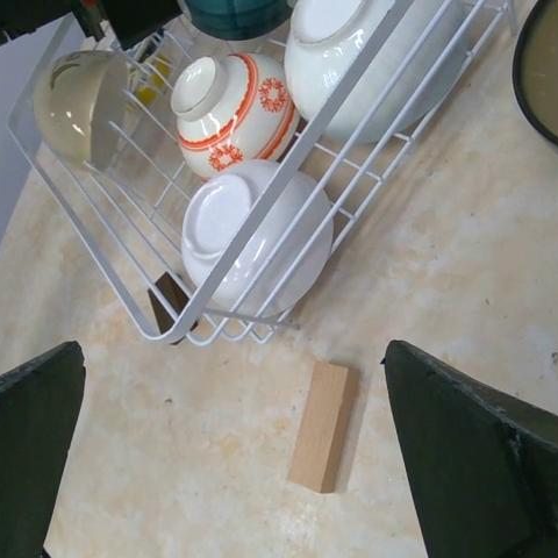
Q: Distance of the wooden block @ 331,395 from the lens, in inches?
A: Close to 12.0 inches.
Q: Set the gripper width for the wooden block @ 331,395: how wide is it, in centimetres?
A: Approximately 2.7 centimetres.
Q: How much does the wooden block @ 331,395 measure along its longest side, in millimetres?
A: Probably 73 millimetres.
